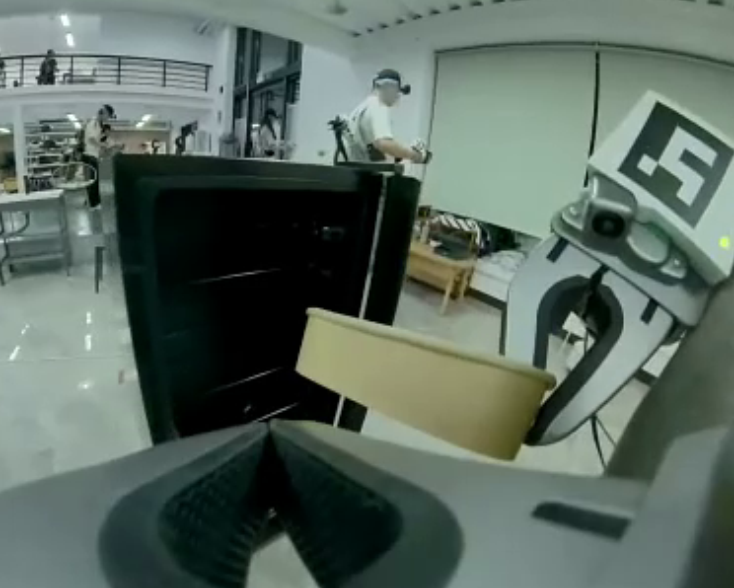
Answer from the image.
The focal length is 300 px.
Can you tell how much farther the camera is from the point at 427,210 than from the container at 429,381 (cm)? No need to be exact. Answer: 335 cm
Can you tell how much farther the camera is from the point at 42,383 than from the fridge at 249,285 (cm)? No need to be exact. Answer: 39 cm
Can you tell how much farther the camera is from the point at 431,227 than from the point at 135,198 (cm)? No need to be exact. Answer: 286 cm
